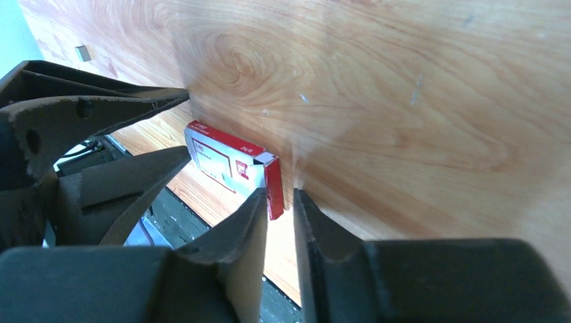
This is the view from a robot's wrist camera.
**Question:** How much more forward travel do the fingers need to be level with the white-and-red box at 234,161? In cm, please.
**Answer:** 2 centimeters.

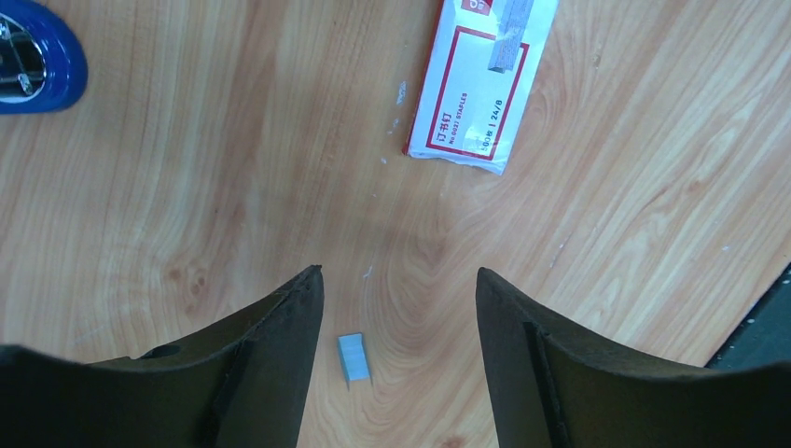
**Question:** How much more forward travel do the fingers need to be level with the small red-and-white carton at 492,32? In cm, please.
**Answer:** 6 centimeters.

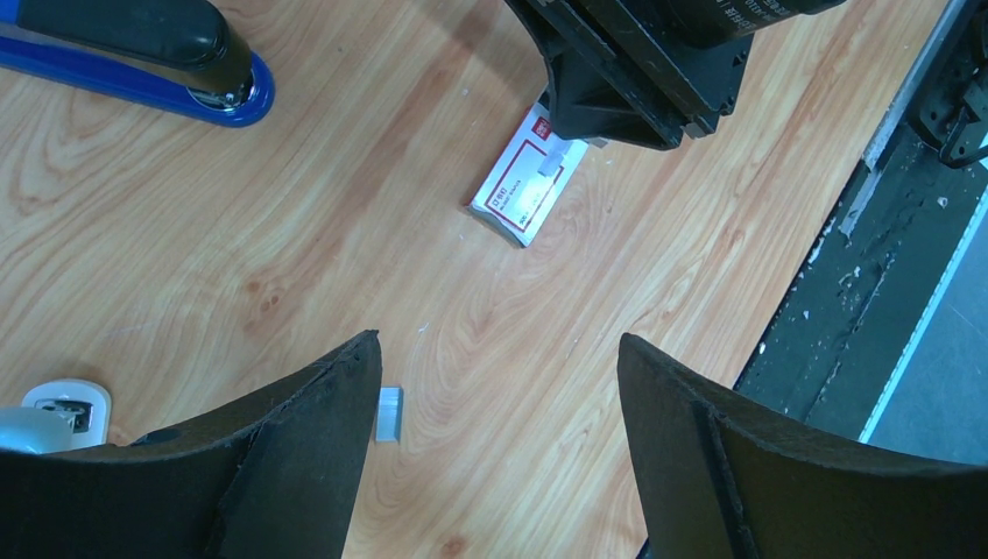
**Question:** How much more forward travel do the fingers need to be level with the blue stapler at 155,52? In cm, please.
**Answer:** 9 centimeters.

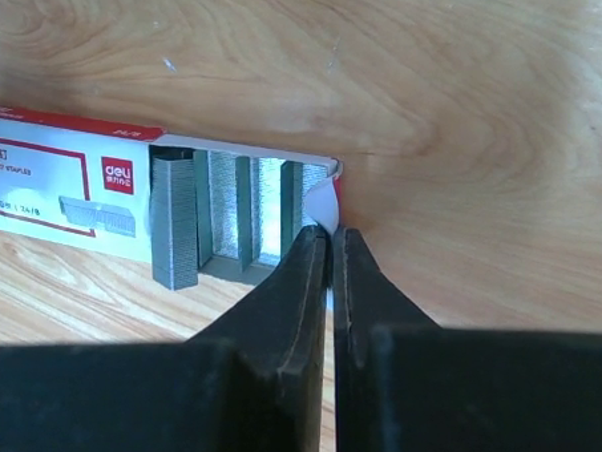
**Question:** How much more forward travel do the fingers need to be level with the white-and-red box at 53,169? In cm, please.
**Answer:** 2 centimeters.

